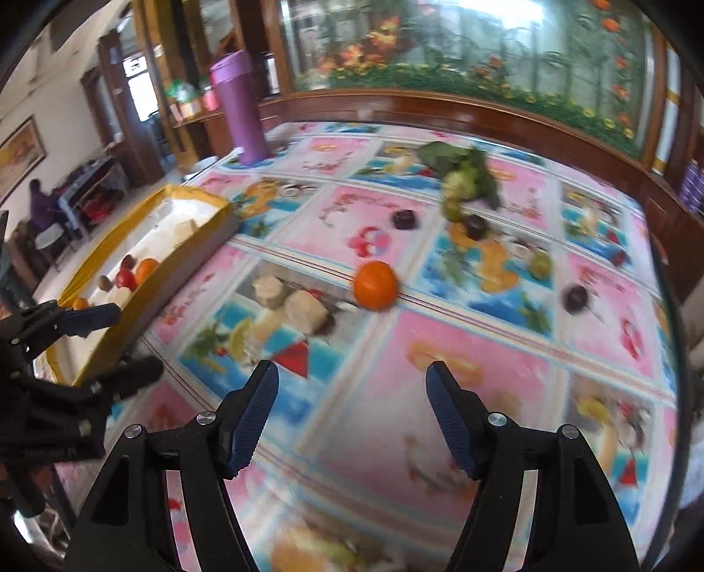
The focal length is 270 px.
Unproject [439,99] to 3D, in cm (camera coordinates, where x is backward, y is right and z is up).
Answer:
(-84.7, 36.3, 79.1)

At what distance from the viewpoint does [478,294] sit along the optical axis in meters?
0.203

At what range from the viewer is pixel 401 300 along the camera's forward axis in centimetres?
20.8

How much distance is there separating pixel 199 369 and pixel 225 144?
5.524 feet

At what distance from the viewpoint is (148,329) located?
21.6 centimetres

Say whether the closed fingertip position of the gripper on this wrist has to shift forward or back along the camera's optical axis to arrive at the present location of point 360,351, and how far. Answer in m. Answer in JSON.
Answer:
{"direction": "forward", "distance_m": 0.055}

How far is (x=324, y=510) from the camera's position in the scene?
4.70 inches

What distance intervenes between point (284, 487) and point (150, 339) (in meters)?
0.188

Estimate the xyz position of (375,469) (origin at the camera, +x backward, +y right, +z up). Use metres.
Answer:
(-0.134, 0.015, -0.103)

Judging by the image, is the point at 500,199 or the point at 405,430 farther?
the point at 500,199

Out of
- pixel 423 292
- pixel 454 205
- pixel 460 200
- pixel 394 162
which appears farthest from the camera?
pixel 394 162

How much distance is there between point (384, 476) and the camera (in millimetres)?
130

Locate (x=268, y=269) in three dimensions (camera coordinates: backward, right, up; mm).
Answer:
(-246, -76, 23)

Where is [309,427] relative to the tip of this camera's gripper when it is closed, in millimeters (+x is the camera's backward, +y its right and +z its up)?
(-25, -26, -47)

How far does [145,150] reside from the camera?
245.8 cm

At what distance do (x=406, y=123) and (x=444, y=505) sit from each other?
1.280 metres

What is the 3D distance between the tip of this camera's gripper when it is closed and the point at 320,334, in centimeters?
7.1

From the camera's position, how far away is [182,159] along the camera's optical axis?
1809mm

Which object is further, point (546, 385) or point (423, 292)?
point (423, 292)

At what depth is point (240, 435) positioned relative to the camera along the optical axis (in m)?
0.070

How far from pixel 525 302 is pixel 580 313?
0.063m

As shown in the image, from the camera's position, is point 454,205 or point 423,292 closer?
point 423,292

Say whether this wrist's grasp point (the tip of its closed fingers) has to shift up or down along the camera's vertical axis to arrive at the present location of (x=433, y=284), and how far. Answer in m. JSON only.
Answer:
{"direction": "up", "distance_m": 0.044}

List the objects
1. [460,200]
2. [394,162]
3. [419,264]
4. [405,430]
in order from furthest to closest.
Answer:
[394,162] → [460,200] → [419,264] → [405,430]

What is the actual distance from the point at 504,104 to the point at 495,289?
105.3 cm

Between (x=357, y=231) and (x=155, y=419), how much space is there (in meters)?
0.254

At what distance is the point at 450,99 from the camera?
2.711ft
